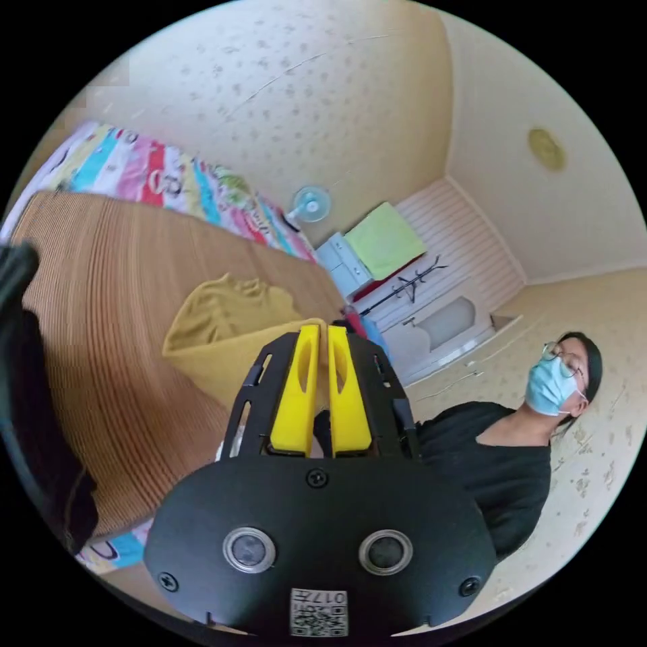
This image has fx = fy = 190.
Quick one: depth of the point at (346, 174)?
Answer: Roughly 1531 mm.
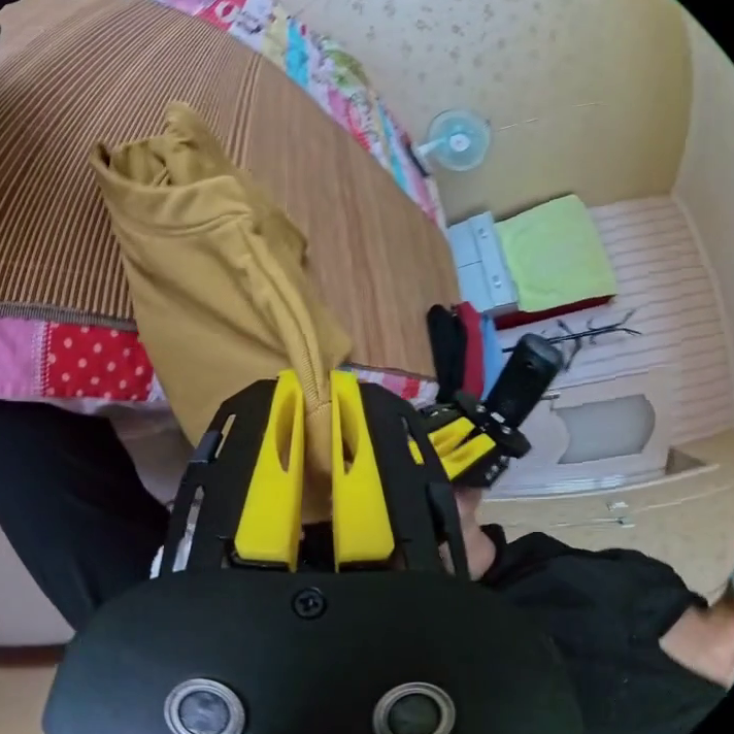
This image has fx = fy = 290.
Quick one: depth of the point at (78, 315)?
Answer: Roughly 167 mm.
